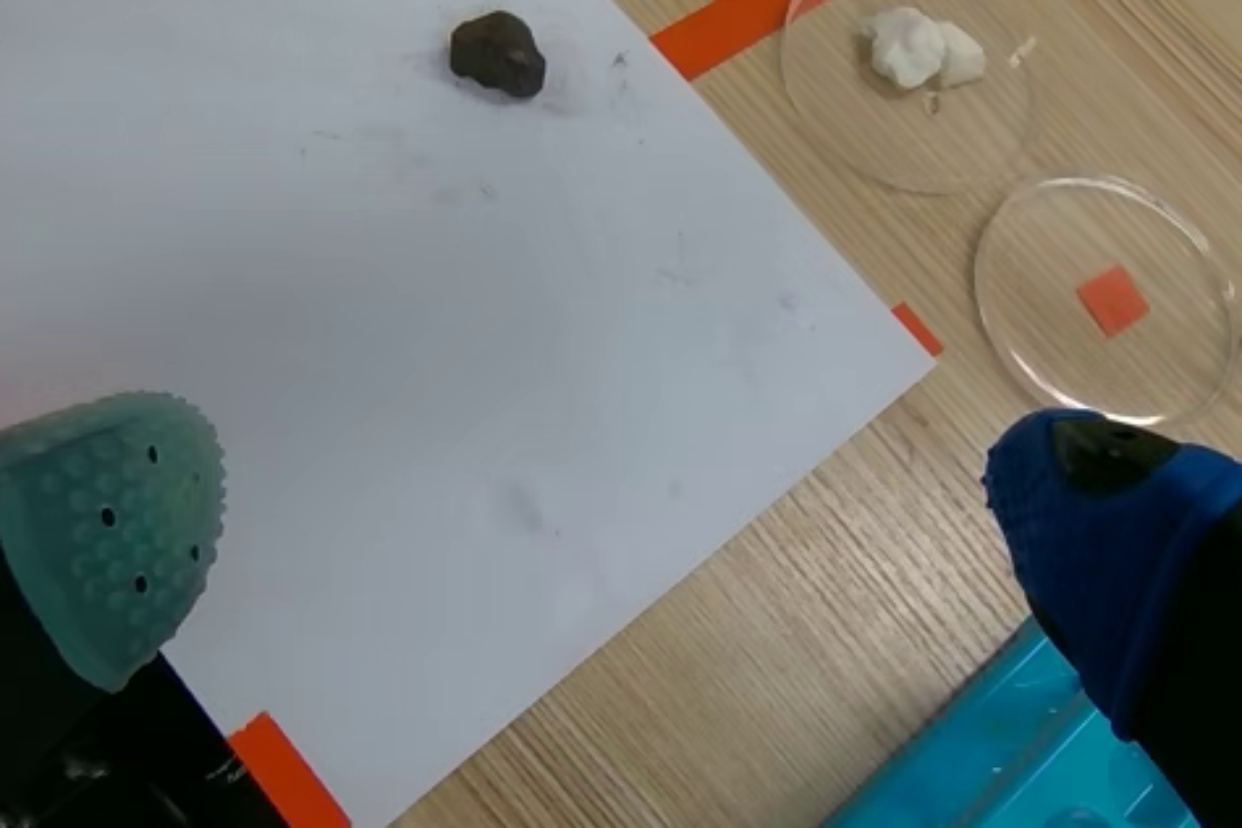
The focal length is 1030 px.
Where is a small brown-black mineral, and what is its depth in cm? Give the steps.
Position in the image: (493, 51)
Edges: (455, 34), (546, 68)
Size in pixels = √((546 − 455)² + (68 − 34)²) = 97 px
True size ≈ 2.8 cm
Depth = focal length × true size ÷ size in pixels = 1030 × 2.8 ÷ 97 = 29.7 cm
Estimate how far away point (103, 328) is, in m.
0.260
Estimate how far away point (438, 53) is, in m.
0.308
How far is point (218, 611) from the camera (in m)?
0.244
